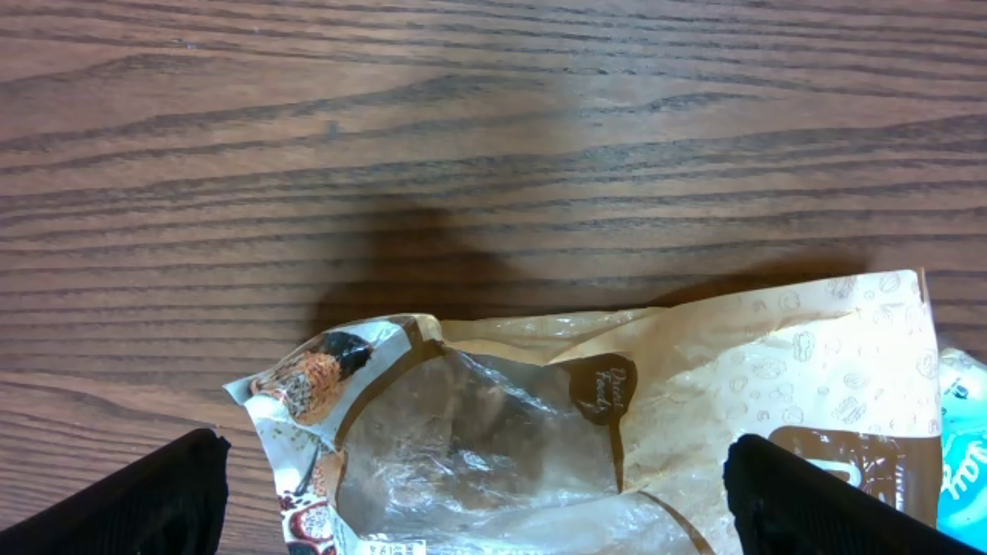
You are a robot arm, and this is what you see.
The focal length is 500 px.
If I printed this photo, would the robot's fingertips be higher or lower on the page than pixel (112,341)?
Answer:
In the photo, the robot's fingertips appear lower than pixel (112,341).
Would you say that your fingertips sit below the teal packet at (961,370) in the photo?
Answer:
Yes.
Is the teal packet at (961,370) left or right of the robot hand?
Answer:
Going by the photo, right.
